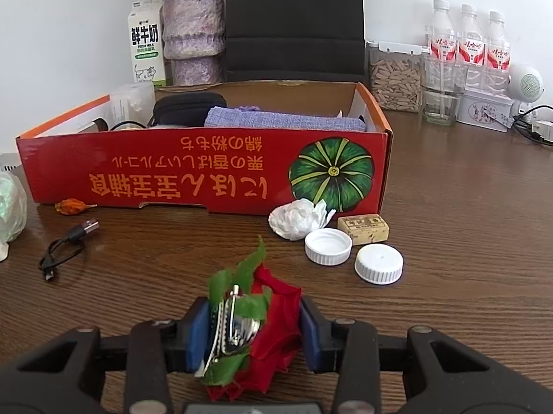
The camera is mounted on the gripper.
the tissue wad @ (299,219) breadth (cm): 2.5
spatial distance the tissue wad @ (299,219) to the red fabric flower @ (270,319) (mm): 121
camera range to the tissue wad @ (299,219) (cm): 23.7
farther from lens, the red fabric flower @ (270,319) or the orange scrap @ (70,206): orange scrap
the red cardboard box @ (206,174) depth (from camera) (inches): 10.3
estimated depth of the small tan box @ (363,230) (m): 0.231
